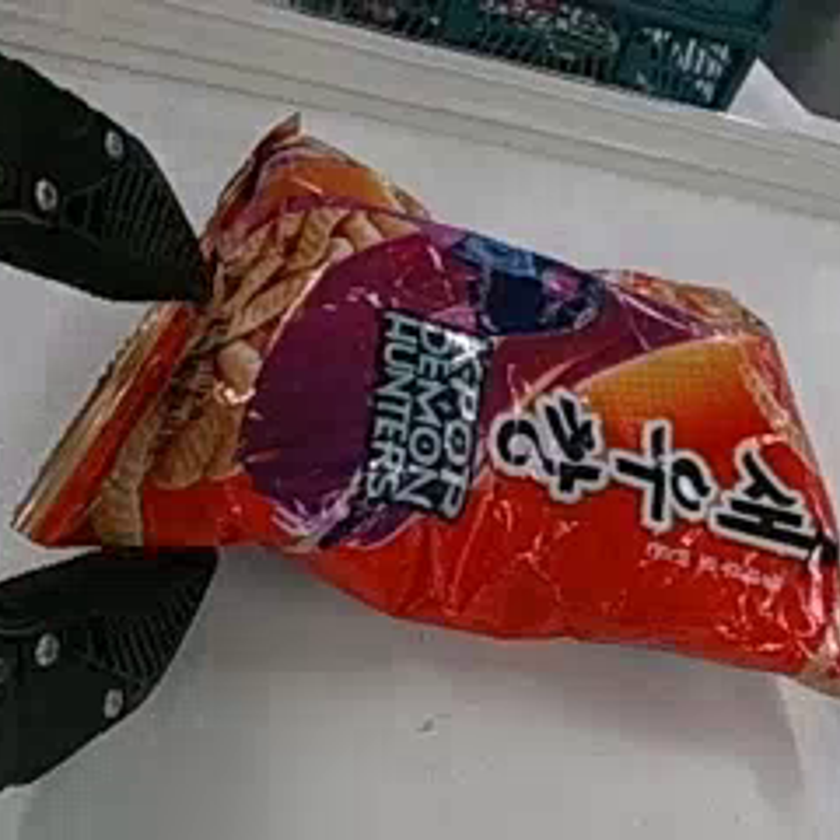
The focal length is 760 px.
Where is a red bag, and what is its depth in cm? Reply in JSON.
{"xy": [533, 470], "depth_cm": 19.9}
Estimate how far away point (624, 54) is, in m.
0.483
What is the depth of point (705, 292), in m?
0.257
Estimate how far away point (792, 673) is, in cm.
19.7
